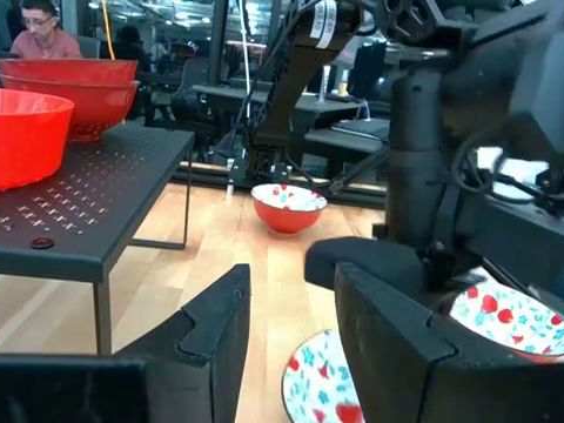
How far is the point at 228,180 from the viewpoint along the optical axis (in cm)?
76.3

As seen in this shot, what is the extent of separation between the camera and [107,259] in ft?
0.523

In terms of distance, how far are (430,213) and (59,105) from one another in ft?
0.870

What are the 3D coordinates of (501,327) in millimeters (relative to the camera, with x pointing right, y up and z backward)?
(201, -107, -363)

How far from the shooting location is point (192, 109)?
1.695 metres

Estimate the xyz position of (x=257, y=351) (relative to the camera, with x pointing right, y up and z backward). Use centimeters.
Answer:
(-2.2, -12.7, -34.2)

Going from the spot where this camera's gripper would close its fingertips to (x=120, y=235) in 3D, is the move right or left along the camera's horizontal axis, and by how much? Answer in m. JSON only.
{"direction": "left", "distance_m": 0.080}

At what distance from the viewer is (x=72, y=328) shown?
0.330 meters

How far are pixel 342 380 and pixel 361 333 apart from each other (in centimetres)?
22.4

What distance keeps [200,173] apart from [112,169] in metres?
0.523

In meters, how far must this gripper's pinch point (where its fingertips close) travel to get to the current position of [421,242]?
0.167

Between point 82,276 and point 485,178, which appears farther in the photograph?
point 485,178

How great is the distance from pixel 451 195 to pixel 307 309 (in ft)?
0.734

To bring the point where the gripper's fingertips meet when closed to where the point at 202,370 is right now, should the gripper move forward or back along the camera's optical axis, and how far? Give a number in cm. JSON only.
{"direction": "back", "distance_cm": 5.4}

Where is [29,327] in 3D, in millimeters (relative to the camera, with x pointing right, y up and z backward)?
(-227, -104, -322)

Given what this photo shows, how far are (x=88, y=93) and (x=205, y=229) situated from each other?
0.282 meters

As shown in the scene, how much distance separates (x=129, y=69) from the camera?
354mm

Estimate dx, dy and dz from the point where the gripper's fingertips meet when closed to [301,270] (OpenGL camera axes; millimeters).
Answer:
(22, -57, -385)

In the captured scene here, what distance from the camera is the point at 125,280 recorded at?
41.5 centimetres

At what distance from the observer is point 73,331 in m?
0.326

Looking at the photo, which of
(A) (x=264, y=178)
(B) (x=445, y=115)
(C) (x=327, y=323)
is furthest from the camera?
(A) (x=264, y=178)

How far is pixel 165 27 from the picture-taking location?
8.560 ft

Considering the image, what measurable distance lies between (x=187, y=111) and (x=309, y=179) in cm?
114.3

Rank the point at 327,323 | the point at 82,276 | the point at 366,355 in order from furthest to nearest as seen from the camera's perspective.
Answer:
the point at 327,323, the point at 82,276, the point at 366,355

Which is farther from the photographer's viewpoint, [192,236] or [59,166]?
[192,236]

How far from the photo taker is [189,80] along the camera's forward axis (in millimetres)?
1610

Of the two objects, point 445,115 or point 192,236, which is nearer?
point 445,115
